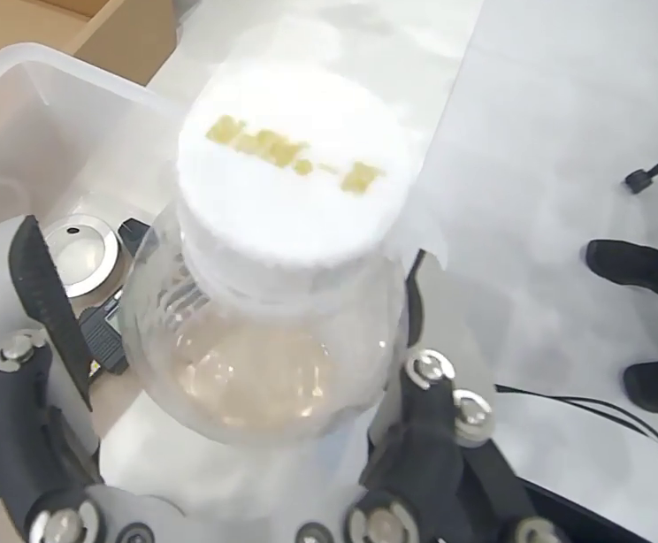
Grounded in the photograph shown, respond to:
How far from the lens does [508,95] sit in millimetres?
1375

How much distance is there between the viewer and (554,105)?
4.540ft

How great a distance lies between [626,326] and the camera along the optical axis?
1117mm

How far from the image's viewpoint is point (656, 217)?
1262 millimetres

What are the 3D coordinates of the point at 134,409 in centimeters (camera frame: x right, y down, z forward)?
(-9.6, 6.9, 20.0)

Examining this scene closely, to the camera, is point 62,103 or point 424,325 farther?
point 62,103

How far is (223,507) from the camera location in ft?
0.64

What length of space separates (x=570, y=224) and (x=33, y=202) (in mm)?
1277

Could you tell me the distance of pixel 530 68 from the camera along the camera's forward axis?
1437 mm

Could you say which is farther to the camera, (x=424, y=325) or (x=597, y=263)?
(x=597, y=263)

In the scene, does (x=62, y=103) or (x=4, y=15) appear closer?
(x=62, y=103)

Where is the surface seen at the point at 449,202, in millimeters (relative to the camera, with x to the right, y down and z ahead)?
(312, -181, 1183)

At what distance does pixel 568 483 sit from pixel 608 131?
1.15 m

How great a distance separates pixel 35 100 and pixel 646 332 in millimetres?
1306

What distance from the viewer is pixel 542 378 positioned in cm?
103.5

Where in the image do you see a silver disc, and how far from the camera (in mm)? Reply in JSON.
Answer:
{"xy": [84, 258], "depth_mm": 213}

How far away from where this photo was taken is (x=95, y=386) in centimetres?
19.9

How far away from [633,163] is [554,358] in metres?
0.68
